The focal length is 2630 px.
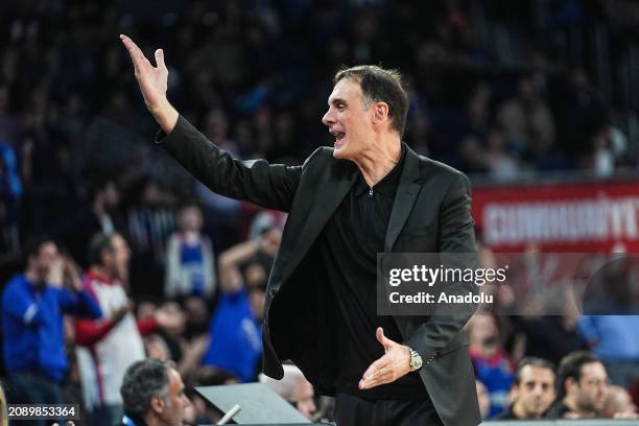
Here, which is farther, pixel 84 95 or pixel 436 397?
pixel 84 95

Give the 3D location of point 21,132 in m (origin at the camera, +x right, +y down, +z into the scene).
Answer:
(-2.64, -0.72, 23.34)

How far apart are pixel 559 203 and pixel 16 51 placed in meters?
5.98

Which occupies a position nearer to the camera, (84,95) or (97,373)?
(97,373)

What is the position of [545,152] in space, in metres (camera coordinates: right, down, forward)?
(2.69, -0.72, 31.37)

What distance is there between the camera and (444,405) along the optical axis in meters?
8.47

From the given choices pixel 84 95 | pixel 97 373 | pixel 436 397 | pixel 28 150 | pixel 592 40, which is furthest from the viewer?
pixel 592 40

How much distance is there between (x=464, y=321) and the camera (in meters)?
8.57

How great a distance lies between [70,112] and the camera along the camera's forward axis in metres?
26.8

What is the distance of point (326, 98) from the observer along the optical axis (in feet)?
98.7

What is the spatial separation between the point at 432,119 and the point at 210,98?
3252mm

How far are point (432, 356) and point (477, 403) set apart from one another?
0.49 meters

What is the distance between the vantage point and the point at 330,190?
8.98m

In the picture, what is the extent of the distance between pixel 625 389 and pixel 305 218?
11.0 m

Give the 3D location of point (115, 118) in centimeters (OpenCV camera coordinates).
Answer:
(-212, -98, 2739)

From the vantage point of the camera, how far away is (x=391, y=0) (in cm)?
3556

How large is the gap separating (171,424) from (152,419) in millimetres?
111

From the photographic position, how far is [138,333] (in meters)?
18.5

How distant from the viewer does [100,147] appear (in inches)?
1043

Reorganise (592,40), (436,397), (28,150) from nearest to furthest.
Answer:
(436,397), (28,150), (592,40)

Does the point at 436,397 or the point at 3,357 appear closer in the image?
the point at 436,397

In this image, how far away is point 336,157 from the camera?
29.2 ft

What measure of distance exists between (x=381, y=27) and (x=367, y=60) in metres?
1.79
